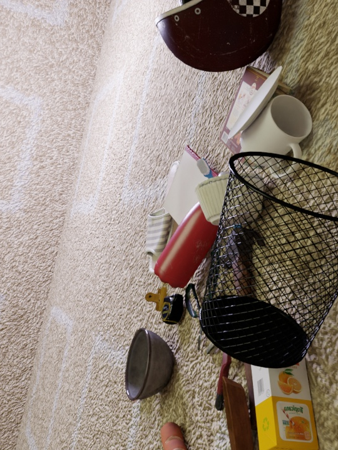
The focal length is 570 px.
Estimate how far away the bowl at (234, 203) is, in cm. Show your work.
Opposite edges: (197, 199), (263, 199)
True size across the line of sight: about 10.6 cm
Size in pixels = 263 - 197 = 66 px
Distance = focal length * true size / size in pixels = 570 * 10.6 / 66 = 91.5 cm
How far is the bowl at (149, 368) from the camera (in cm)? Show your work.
Opposite edges: (144, 328), (133, 400)
True size across the line of sight: about 14.8 cm
Size in pixels = sqrt((144 - 133)^2 + (400 - 328)^2) = 73 px
Distance = focal length * true size / size in pixels = 570 * 14.8 / 73 = 115.6 cm
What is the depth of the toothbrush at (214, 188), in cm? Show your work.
Opposite edges: (224, 172), (213, 224)
True size across the line of sight: about 9.5 cm
Size in pixels = sqrt((224 - 213)^2 + (224 - 172)^2) = 53 px
Distance = focal length * true size / size in pixels = 570 * 9.5 / 53 = 102.2 cm
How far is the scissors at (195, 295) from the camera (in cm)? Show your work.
Opposite edges: (208, 253), (198, 351)
True size across the line of sight: about 18.0 cm
Size in pixels = sqrt((208 - 198)^2 + (351 - 253)^2) = 99 px
Distance = focal length * true size / size in pixels = 570 * 18.0 / 99 = 103.6 cm
